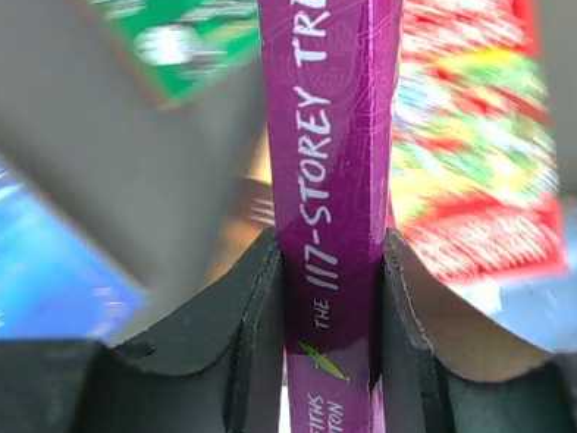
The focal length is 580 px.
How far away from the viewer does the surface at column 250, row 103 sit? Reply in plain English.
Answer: Somewhere near 34.4 cm.
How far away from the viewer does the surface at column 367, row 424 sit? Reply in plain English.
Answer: Somewhere near 13.7 cm.
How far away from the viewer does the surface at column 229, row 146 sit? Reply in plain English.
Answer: Somewhere near 34.3 cm.
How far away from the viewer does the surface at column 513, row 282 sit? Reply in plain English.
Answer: Somewhere near 38.7 cm.
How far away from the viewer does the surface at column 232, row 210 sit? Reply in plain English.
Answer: Somewhere near 34.5 cm.
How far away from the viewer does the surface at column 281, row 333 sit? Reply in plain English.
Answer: Somewhere near 12.4 cm.
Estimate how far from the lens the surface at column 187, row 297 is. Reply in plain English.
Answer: Around 34.3 cm.
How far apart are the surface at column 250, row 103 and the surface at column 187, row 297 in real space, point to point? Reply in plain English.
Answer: Somewhere around 12.0 cm.
